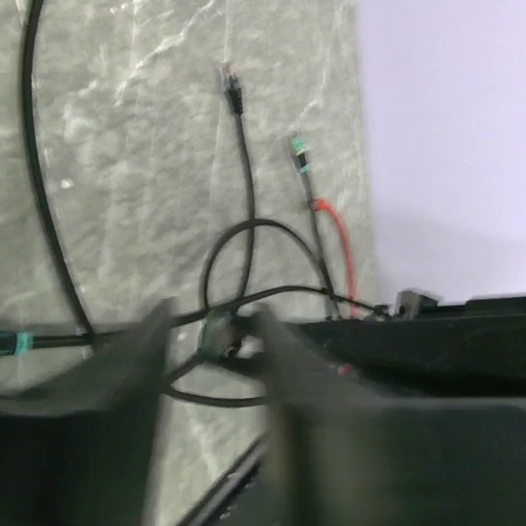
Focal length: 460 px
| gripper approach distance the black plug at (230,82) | 11.6 in |
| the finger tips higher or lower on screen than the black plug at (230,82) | lower |
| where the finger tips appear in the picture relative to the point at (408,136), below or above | below |
